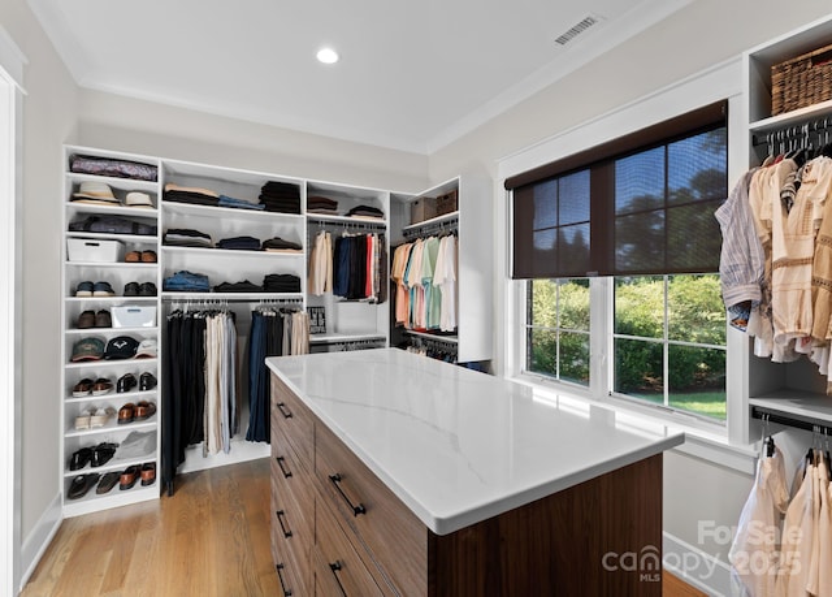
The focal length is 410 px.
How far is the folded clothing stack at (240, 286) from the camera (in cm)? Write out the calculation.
Edge pixels: (213, 287), (262, 287)
Real span ≈ 36.6 cm
Span in the image = 262 − 213 = 49 px
Distance from the camera = focal length × real span ÷ span in the image = 410 × 36.6 ÷ 49 = 306.2 cm
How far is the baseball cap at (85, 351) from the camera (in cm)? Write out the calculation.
Edge pixels: (72, 349), (104, 349)
Real span ≈ 20.2 cm
Span in the image = 104 − 72 = 32 px
Distance from the camera = focal length × real span ÷ span in the image = 410 × 20.2 ÷ 32 = 258.8 cm
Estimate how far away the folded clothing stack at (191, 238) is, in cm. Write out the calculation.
Edge pixels: (163, 236), (212, 239)
Real span ≈ 34.5 cm
Span in the image = √((212 − 163)² + (239 − 236)²) = 49 px
Distance from the camera = focal length × real span ÷ span in the image = 410 × 34.5 ÷ 49 = 288.7 cm
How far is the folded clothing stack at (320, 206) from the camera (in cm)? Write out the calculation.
Edge pixels: (306, 203), (338, 205)
Real span ≈ 25.6 cm
Span in the image = √((338 − 306)² + (205 − 203)²) = 32 px
Distance from the camera = focal length × real span ÷ span in the image = 410 × 25.6 ÷ 32 = 328.0 cm
